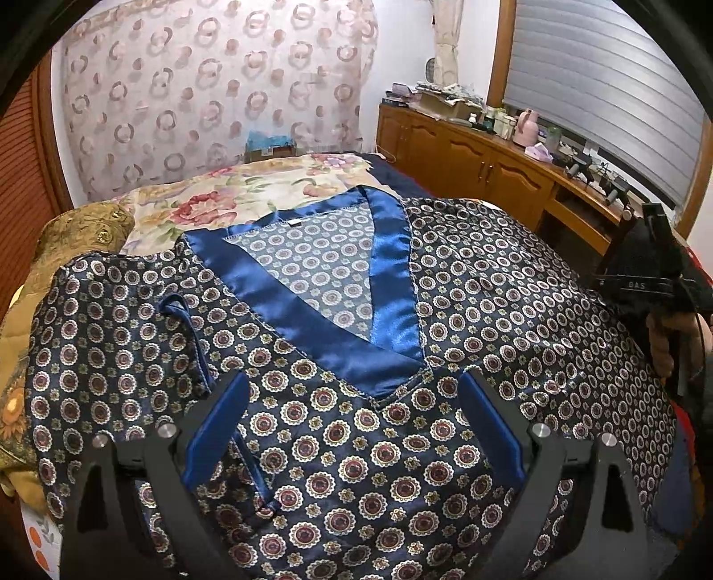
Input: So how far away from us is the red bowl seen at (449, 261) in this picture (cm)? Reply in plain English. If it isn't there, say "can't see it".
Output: can't see it
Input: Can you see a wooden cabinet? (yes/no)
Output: yes
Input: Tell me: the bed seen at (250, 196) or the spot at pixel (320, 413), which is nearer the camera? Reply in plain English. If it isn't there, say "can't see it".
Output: The spot at pixel (320, 413) is in front.
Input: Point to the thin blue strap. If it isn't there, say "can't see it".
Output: (200, 360)
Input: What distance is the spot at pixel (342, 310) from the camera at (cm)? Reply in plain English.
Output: The spot at pixel (342, 310) sits about 21.1 cm away.
